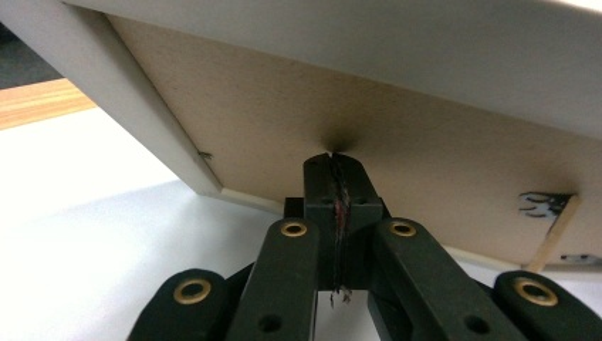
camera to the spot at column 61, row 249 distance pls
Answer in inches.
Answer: 7.3 inches
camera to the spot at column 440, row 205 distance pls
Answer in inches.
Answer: 5.9 inches
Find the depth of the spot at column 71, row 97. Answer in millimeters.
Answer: 292 millimeters
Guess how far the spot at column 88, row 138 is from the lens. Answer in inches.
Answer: 9.5 inches
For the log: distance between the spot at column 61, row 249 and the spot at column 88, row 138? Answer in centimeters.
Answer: 9.5 centimeters
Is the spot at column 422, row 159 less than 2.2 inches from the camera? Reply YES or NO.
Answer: NO
